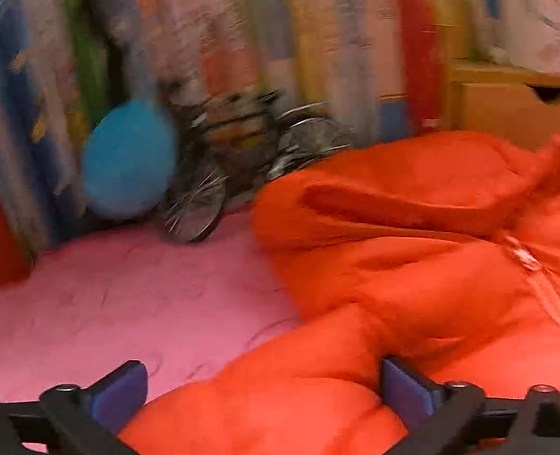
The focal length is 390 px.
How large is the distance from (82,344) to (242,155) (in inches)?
7.23

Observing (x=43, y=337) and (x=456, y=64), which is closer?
(x=43, y=337)

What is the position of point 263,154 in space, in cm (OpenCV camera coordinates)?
(-1.2, -5.7, 30.5)

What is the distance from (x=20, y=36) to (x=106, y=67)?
70 millimetres

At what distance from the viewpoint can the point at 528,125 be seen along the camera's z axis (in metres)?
0.316

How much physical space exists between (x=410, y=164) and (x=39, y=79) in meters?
0.267

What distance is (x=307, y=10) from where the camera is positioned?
0.284 meters

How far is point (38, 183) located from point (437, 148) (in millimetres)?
302

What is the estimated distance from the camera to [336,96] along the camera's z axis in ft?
1.058

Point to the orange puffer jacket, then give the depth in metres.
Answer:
(450, 268), 0.159 metres

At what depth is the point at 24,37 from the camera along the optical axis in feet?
0.666

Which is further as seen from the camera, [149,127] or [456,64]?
[456,64]

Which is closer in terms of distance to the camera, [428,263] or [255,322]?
[428,263]

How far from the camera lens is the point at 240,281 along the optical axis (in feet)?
0.757

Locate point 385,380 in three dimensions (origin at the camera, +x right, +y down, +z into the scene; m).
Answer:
(0.037, 0.052, 0.124)

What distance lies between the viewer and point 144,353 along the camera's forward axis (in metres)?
0.189

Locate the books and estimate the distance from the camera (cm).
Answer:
(297,26), 29.1 cm

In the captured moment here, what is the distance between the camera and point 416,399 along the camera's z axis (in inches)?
4.04

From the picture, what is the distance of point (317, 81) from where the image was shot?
31.6cm
